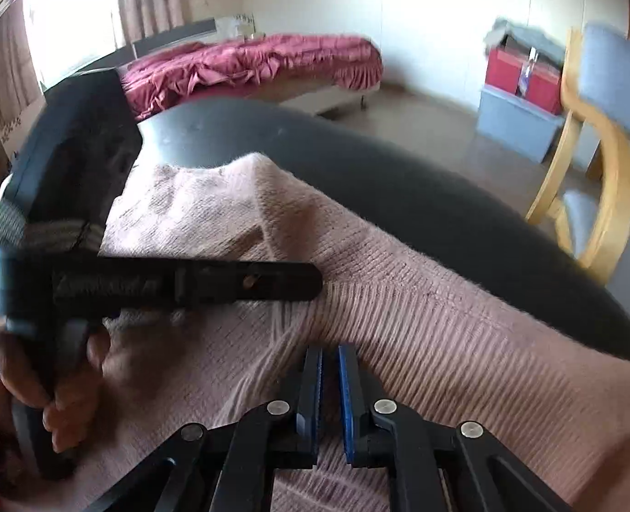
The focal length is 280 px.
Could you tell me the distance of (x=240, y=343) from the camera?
145 millimetres

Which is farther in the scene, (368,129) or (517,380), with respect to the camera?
(368,129)

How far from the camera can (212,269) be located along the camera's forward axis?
10.8 cm

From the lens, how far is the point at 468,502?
0.045m

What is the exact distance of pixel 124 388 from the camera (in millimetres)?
132

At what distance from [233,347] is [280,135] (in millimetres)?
247

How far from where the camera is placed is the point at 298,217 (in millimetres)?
186

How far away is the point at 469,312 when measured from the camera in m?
0.137

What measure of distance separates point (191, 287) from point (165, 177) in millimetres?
208

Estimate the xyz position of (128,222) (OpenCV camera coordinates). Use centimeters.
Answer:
(-17.0, -3.4, 21.6)

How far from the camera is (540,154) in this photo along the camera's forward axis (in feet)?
4.319

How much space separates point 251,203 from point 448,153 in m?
1.473

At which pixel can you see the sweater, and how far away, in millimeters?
(468, 341), 128 millimeters

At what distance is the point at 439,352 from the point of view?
128 millimetres

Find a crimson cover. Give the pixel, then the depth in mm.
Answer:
(249, 67), 910 mm

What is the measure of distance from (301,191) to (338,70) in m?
1.430

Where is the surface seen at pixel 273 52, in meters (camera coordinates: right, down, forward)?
(-0.188, -0.892, 0.986)

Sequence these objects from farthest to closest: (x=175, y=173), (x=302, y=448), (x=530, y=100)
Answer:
1. (x=530, y=100)
2. (x=175, y=173)
3. (x=302, y=448)

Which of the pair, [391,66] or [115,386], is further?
[391,66]
